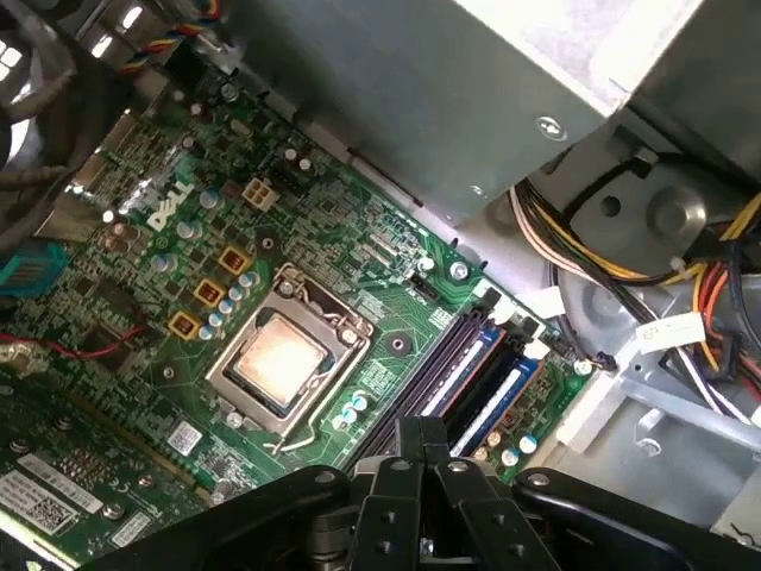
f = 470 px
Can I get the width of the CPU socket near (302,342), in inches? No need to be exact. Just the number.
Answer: 2
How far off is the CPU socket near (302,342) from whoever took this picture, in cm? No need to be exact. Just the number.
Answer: 21
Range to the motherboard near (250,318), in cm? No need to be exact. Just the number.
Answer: 21
